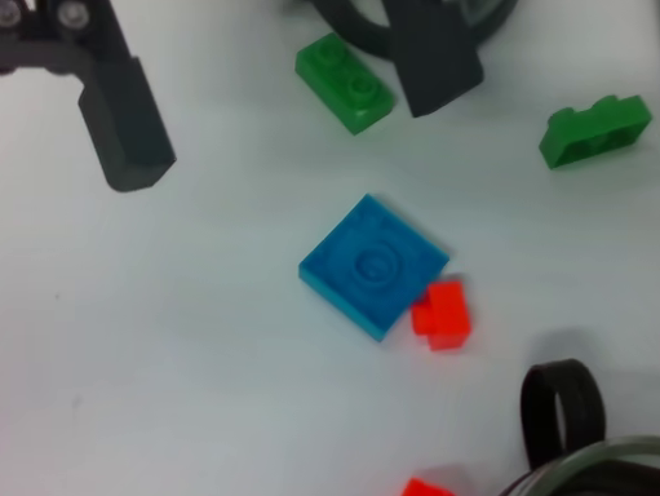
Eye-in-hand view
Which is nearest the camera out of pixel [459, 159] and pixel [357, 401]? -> Pixel [357, 401]
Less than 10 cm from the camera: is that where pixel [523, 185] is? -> No
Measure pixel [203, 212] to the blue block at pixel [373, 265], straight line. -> 5.6 cm
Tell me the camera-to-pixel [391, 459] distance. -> 21.3 cm
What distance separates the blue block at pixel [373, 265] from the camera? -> 22.3 cm
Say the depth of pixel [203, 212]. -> 24.0 cm
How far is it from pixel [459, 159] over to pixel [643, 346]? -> 8.0 cm
